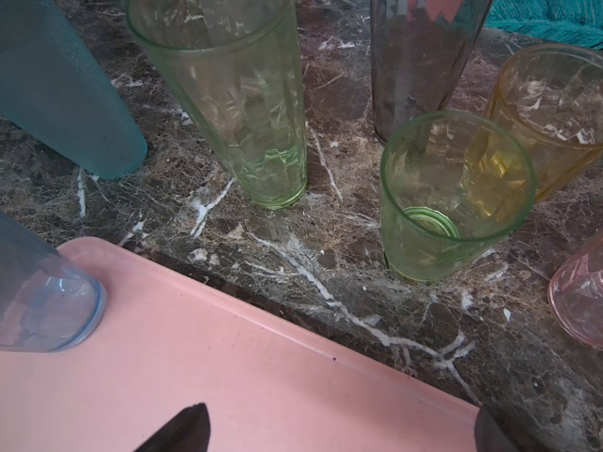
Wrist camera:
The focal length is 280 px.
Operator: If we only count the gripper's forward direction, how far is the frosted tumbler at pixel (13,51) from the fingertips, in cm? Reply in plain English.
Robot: Looks like 15.1cm.
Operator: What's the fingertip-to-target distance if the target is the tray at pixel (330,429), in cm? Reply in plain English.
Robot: Close to 11.2cm.
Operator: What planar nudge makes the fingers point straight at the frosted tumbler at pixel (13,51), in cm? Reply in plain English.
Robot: 19.8cm left and 11.7cm up to line up with the frosted tumbler at pixel (13,51).
